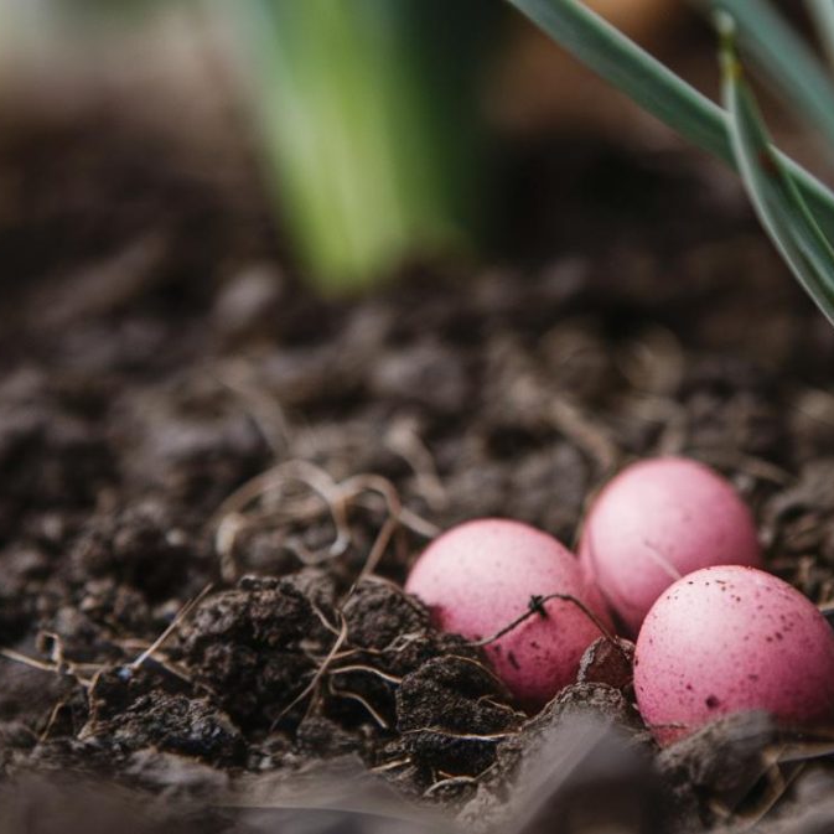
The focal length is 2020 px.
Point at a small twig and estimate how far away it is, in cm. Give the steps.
Pixel: (542, 611)
Edges: (469, 645), (590, 610)
Apparent size = sqrt((590 - 469)**2 + (645 - 610)**2) = 126 px
Physical size ~ 1.6 cm
Depth = focal length * physical size / apparent size = 2020 * 1.6 / 126 = 25.7 cm
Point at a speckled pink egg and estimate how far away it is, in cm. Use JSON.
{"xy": [736, 654], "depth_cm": 22.8}
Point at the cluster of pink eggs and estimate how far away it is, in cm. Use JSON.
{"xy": [647, 595], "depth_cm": 25.9}
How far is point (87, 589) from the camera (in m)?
0.27
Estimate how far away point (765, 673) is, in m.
0.23
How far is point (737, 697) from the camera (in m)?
0.23
